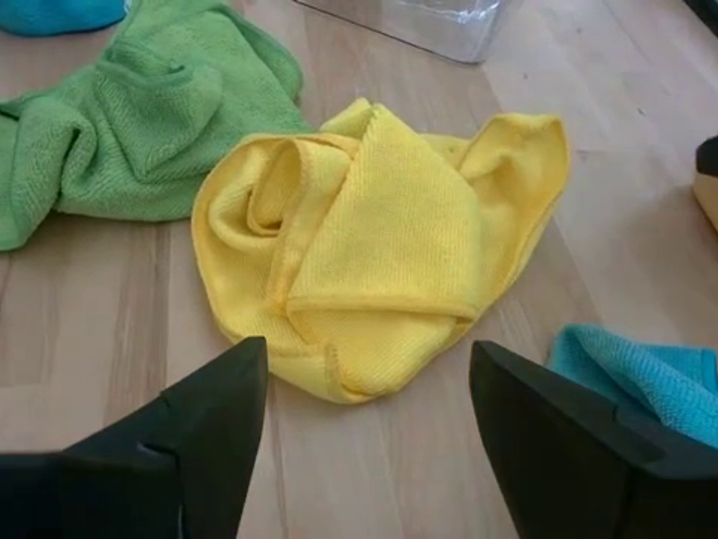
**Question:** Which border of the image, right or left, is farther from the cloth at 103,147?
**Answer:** Right

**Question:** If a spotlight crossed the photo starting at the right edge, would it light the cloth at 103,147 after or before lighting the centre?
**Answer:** After

